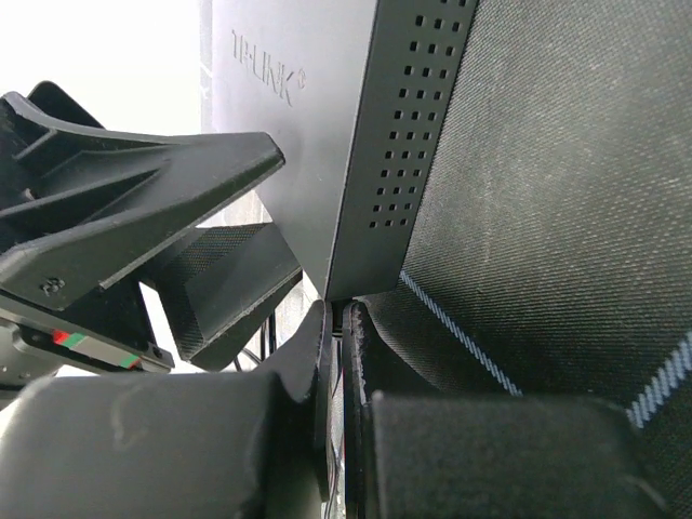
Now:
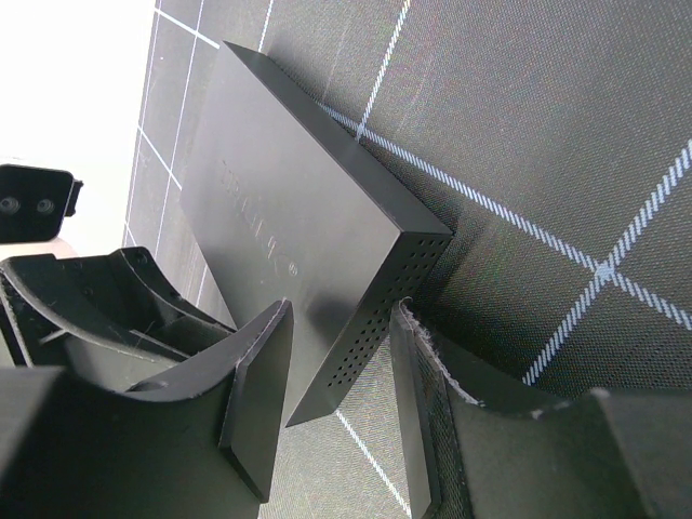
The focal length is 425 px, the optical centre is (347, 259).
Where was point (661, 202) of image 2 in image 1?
out of view
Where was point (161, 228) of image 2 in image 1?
hidden
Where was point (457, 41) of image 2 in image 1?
out of view
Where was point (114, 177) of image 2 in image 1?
[182, 124]
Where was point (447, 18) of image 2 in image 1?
out of view
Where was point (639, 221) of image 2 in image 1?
out of view
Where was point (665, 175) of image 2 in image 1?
out of view
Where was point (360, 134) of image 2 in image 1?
out of view
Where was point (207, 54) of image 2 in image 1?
out of view
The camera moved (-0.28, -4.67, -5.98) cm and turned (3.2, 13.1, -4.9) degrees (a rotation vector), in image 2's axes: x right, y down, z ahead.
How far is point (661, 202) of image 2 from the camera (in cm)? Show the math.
Same point in image 1: out of view, so can't triangulate
Estimated depth ≈ 9.3 cm
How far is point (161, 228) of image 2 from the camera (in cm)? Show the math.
Same point in image 1: hidden, so can't triangulate
Estimated depth ≈ 36.6 cm
